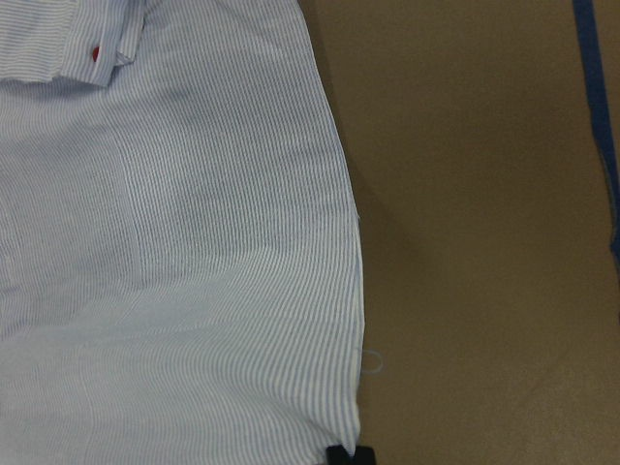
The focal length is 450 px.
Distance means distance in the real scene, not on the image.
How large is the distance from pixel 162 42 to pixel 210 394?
222 millimetres

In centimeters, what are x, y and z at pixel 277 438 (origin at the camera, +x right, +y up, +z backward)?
(-1.3, -8.2, -17.7)

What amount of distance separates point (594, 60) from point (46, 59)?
34.4 centimetres

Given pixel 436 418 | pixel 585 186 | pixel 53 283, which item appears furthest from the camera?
pixel 53 283

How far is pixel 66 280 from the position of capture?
1.059ft

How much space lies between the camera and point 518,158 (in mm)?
261

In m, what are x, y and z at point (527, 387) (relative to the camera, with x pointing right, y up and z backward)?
(0.132, -0.095, -0.272)

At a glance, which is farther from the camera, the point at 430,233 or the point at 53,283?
the point at 53,283

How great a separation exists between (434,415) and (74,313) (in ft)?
0.841

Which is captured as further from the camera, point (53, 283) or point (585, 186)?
point (53, 283)

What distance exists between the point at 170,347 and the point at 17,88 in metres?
0.221

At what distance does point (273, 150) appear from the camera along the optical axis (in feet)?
0.943

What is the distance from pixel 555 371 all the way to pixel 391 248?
12.1 cm

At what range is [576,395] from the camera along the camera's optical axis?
0.874 feet

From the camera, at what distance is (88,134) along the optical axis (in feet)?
1.019

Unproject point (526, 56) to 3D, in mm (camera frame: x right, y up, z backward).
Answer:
(122, 99, -254)

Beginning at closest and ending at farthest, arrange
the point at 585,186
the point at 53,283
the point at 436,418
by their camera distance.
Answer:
the point at 585,186 < the point at 436,418 < the point at 53,283

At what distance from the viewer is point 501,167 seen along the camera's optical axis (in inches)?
10.36

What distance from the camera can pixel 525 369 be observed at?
27.1 cm

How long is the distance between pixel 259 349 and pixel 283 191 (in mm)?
110

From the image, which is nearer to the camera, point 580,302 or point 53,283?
point 580,302

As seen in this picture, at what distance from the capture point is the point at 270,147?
28.7 cm

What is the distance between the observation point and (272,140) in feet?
0.940
